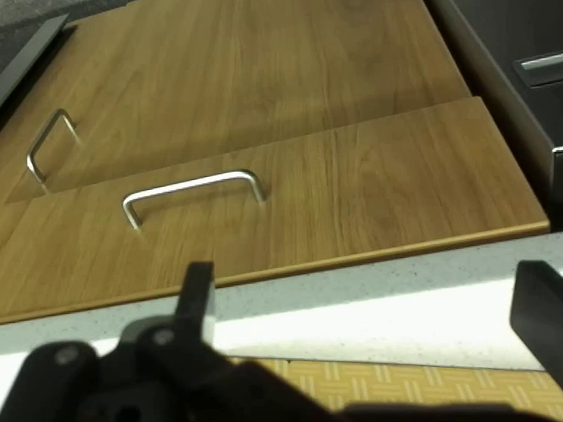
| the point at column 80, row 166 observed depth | 54 centimetres. |
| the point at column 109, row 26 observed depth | 88 centimetres. |
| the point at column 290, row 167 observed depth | 43 centimetres. |
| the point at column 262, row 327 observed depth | 33 centimetres. |
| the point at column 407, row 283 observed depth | 32 centimetres. |
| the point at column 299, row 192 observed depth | 40 centimetres. |
